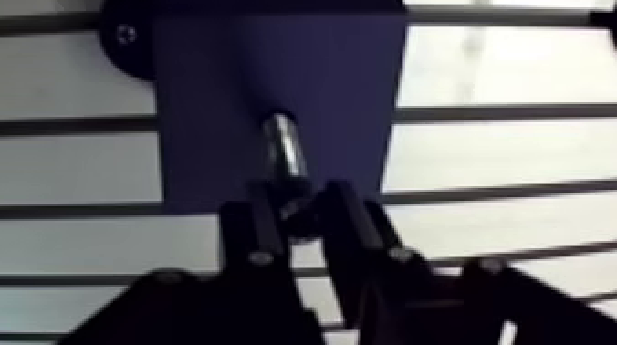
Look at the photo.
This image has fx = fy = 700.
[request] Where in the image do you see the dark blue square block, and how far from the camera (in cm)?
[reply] (267, 10), 19 cm
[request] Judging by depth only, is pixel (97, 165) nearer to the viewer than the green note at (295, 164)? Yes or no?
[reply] I can't see the green note here.
